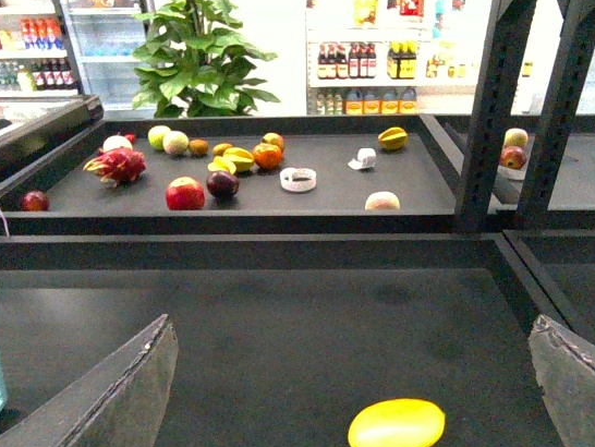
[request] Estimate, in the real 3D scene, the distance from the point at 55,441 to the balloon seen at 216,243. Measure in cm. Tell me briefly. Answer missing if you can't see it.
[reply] missing
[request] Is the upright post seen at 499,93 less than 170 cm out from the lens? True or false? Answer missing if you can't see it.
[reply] true
